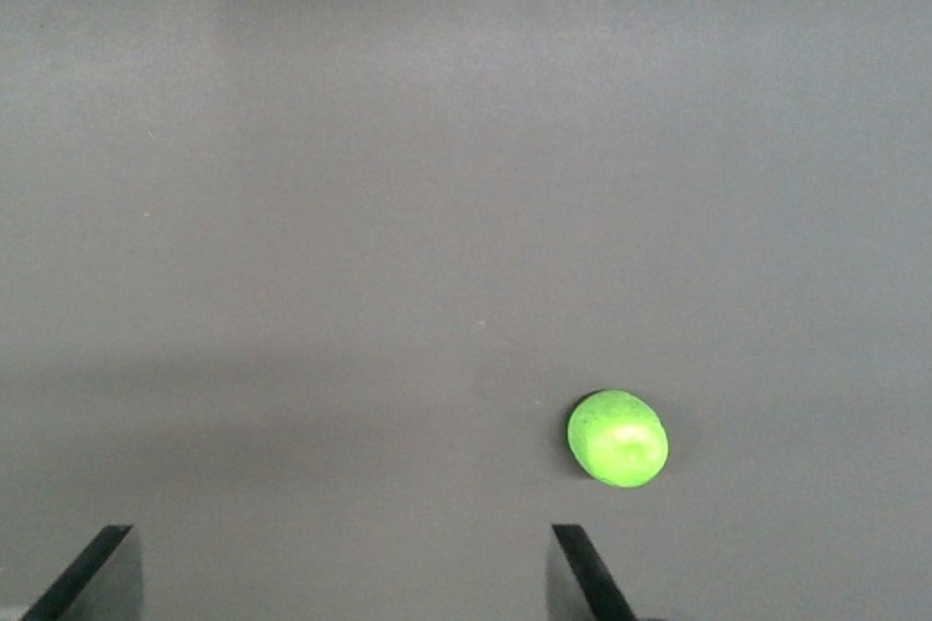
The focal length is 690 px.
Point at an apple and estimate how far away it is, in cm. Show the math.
Pixel: (620, 438)
Edge pixels: (579, 401), (654, 476)
Size in pixels = sqrt((654 - 579)**2 + (476 - 401)**2) = 106 px
True size ~ 8.1 cm
Distance from the camera = focal length * true size / size in pixels = 690 * 8.1 / 106 = 52.7 cm
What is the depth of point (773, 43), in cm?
53.3
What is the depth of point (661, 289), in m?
0.576
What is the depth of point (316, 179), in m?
0.561
